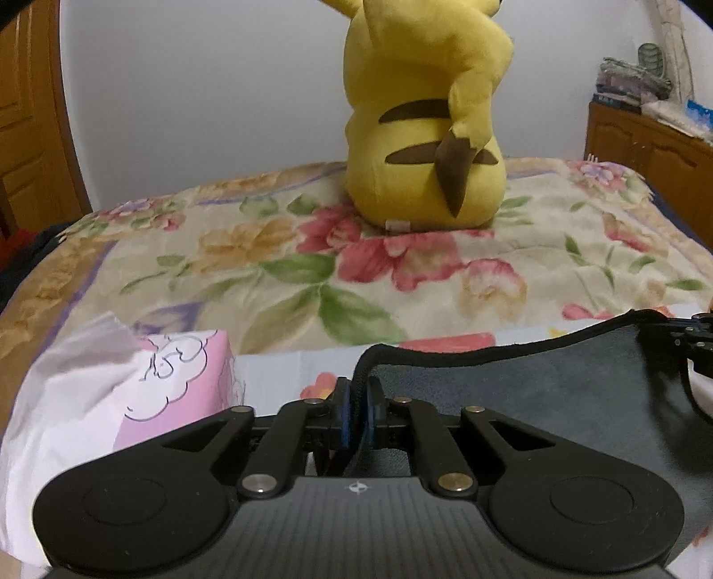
Prompt: What's the depth to the big yellow plush toy at <424, 125>?
A. 3.7 centimetres
B. 16.6 centimetres
C. 35.1 centimetres
D. 7.9 centimetres
Response: C

Prompt: Please report the distance between the lens and the bed at <268, 250>.
A. 41.1 centimetres
B. 26.8 centimetres
C. 17.5 centimetres
Response: A

Prompt: Next: the point at <534, 81> or the black hem at <475, 357>, which is closer to the camera?
A. the black hem at <475, 357>
B. the point at <534, 81>
Response: A

Prompt: Compare the point at <383, 339> with the point at <529, 178>: which one is closer to the camera?
A. the point at <383, 339>
B. the point at <529, 178>
Response: A

Prompt: How far are the bed at <268, 250> and the big yellow plush toy at <424, 125> from each other?
A. 12.3 centimetres
B. 2.9 centimetres
C. 6.0 centimetres
D. 25.0 centimetres
Response: D

